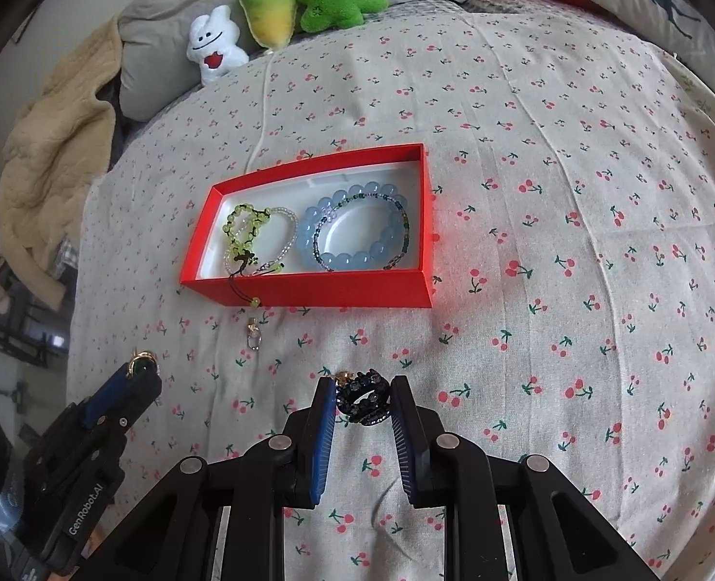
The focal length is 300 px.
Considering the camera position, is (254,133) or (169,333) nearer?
(169,333)

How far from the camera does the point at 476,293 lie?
178 millimetres

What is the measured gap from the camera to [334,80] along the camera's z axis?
292 mm

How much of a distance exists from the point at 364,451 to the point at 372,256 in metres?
0.117

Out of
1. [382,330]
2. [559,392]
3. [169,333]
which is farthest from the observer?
[169,333]

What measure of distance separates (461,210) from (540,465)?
0.183 meters

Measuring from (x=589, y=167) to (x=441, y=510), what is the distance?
27.7cm

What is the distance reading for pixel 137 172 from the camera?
0.398m

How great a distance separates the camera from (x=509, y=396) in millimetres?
146

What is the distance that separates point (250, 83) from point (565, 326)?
46.5cm

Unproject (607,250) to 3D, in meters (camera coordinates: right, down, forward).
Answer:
(0.175, -0.032, 0.154)

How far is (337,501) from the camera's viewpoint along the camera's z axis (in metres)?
0.150

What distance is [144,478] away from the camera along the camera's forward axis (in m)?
0.198

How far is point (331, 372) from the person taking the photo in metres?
0.190

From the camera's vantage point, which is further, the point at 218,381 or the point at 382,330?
the point at 218,381

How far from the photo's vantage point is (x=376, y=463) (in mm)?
157

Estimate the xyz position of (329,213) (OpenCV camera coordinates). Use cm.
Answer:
(-1.8, -5.0, 18.9)

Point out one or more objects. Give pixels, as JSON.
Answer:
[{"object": "black ring", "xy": [362, 398]}]
